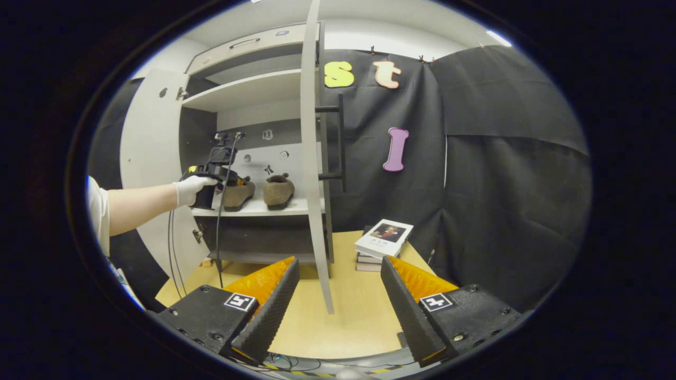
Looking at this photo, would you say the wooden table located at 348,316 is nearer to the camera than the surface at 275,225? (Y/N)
Y
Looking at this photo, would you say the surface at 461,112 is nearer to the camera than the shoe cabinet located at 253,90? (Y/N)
N
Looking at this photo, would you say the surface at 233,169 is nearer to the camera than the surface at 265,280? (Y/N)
N
